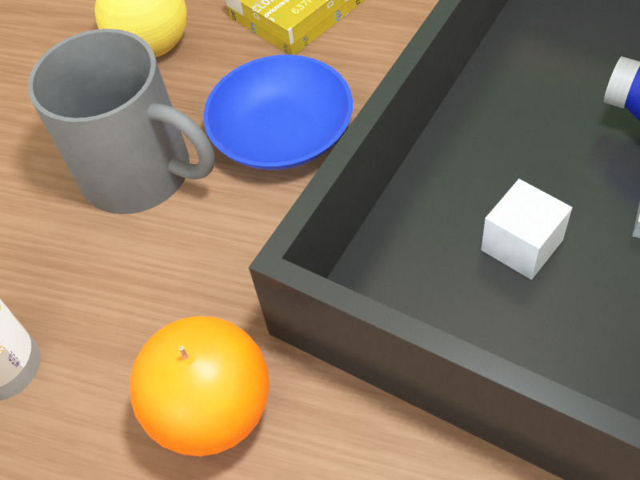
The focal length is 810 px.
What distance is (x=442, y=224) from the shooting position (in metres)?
0.51

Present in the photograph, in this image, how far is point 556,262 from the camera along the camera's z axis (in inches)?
19.22

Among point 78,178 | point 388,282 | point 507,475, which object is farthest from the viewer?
point 78,178

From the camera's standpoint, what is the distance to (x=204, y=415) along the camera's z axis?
0.40m

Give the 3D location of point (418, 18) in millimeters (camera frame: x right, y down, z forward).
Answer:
(75, -169, 622)

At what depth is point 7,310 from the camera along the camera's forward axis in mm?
453

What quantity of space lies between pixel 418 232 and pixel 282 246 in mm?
117

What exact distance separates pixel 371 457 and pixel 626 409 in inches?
5.45

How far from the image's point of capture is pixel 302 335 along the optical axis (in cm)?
45.6

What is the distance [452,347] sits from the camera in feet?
1.26

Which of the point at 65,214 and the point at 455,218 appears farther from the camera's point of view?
the point at 65,214

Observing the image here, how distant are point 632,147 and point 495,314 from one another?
15.6 cm

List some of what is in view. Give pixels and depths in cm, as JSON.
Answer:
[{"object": "mug", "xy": [124, 138], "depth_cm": 48.7}, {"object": "bowl", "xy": [278, 112], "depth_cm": 57.6}, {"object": "cube", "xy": [525, 228], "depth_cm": 46.2}]

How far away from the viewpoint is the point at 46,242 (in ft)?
1.76

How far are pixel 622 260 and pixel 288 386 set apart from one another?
8.34 inches

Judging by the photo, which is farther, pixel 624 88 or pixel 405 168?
pixel 405 168

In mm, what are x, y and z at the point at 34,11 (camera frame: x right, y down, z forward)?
(-234, -188, 669)

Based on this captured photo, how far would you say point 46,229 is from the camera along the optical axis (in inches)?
21.32
